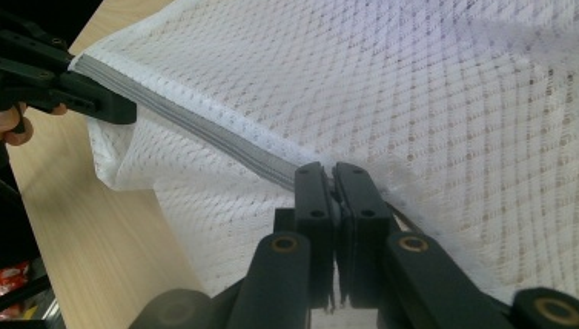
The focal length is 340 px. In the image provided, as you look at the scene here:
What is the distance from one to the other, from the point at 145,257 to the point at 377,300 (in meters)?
0.193

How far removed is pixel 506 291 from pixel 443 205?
35 millimetres

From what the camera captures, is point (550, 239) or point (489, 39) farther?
point (489, 39)

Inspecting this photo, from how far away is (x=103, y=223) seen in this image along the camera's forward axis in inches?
10.41

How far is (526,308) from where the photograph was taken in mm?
52

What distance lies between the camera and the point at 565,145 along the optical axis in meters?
0.119

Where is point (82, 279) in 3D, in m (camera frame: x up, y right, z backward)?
(-0.086, -0.156, -0.253)

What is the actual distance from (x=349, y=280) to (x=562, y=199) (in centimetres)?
9.4

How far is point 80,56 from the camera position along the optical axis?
0.572 feet

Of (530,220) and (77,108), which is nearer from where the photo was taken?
(530,220)

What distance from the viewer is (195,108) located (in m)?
0.153

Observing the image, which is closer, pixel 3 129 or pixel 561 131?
pixel 561 131

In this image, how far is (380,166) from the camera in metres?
0.125

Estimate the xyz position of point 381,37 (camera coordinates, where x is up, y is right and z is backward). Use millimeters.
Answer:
(65, 48, -172)

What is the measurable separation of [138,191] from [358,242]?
222mm

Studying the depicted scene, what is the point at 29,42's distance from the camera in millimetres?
184

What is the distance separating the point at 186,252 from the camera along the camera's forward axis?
201 mm

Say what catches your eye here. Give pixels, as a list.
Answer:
- grey strip (205,131)
